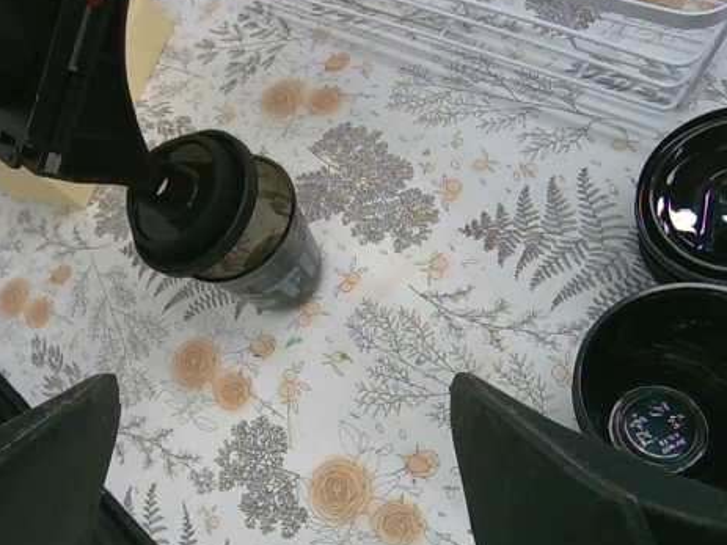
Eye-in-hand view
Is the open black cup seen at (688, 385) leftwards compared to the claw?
No.
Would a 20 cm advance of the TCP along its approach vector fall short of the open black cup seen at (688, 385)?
No.
